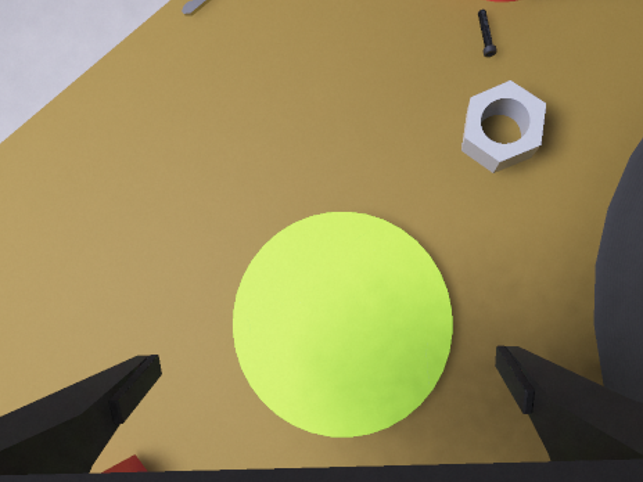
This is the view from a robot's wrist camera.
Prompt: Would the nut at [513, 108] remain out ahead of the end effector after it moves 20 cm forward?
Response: no

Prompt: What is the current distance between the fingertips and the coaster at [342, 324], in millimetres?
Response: 74 mm

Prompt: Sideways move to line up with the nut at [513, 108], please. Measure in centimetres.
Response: 8.0 cm right

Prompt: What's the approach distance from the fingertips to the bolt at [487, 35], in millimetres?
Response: 113 mm

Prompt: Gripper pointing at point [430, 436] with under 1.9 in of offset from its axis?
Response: no

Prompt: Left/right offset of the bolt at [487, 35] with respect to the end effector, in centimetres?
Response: 7.1 cm right

